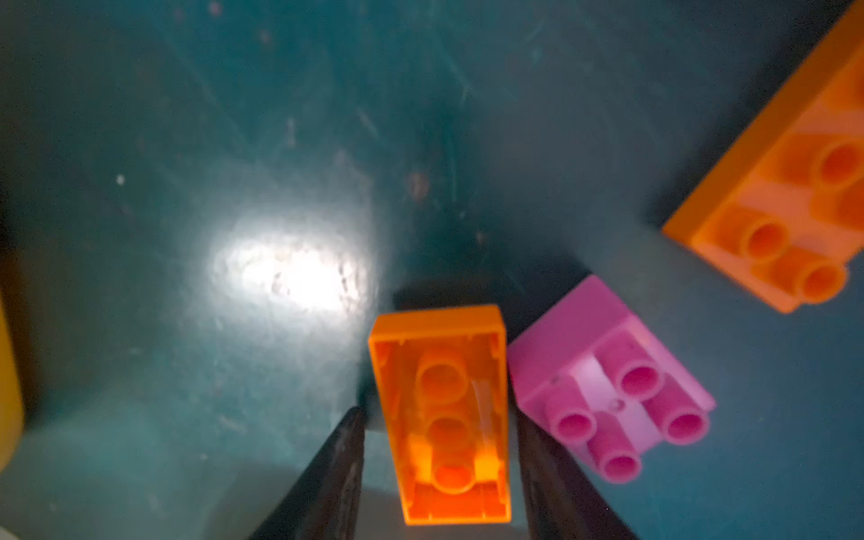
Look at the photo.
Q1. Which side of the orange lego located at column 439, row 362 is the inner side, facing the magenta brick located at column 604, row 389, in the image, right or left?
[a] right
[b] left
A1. a

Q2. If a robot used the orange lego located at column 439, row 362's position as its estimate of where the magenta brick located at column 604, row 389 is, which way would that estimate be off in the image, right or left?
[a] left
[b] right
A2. a

